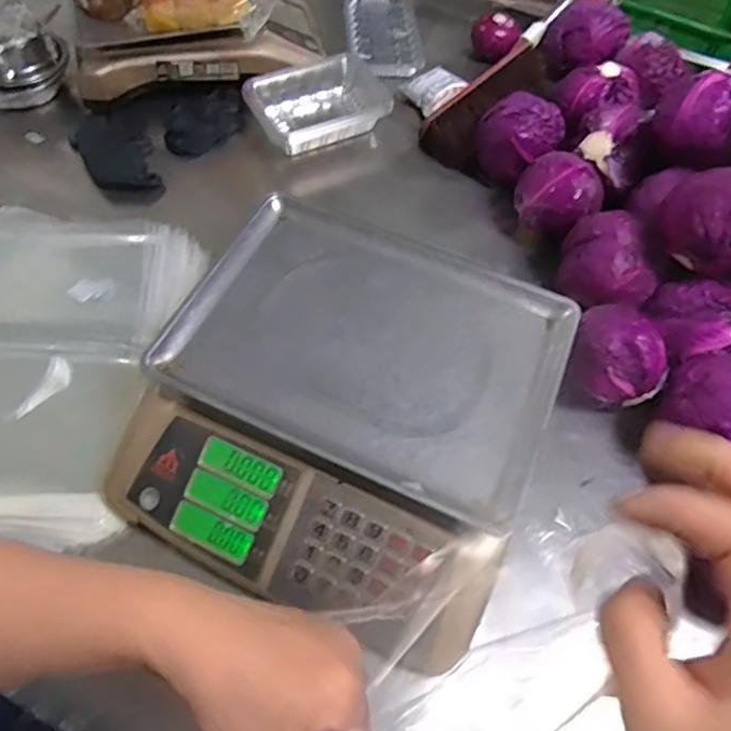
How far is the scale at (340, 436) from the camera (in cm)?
57.2
